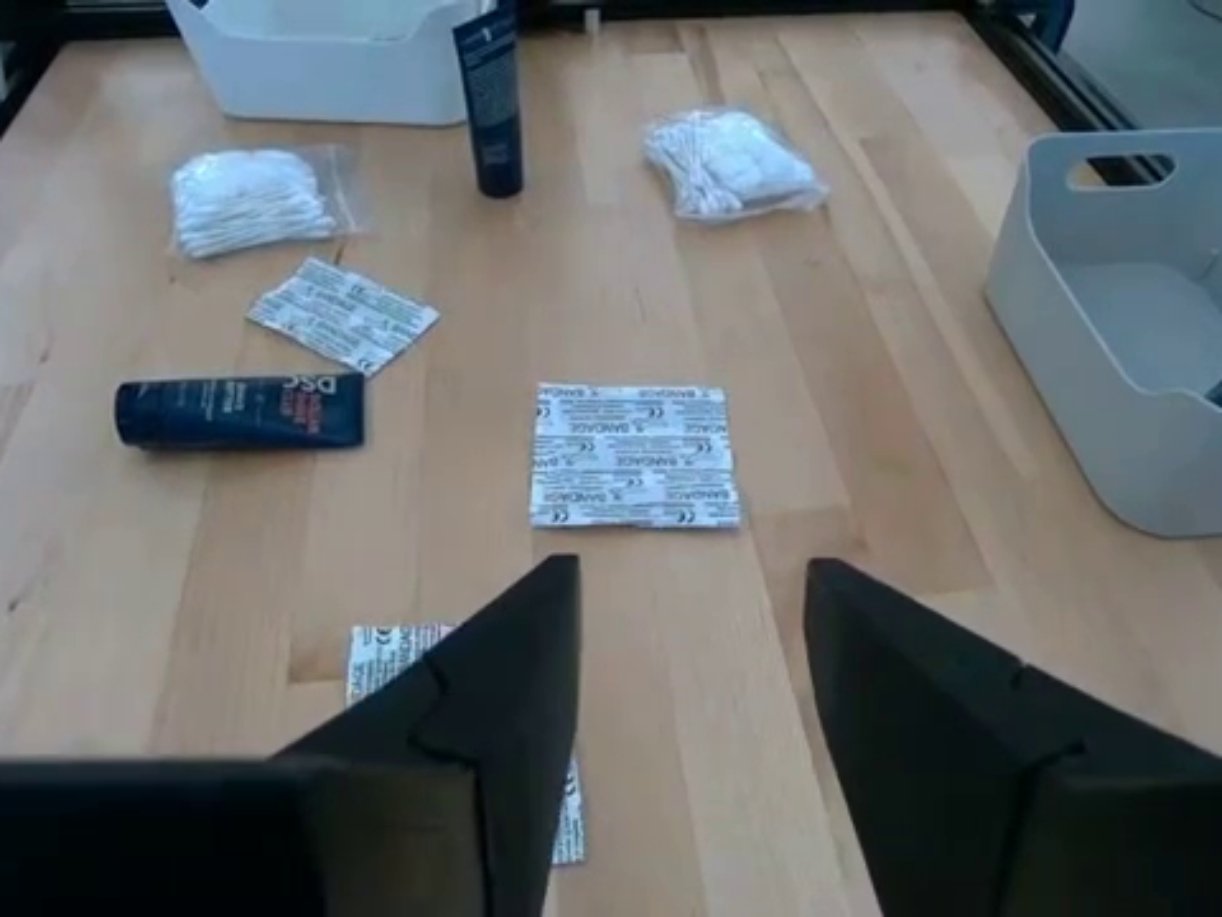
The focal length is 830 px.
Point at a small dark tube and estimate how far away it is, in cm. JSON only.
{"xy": [268, 411], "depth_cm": 37.1}
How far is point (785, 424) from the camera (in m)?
0.39
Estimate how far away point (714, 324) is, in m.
0.43
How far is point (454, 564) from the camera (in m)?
0.34
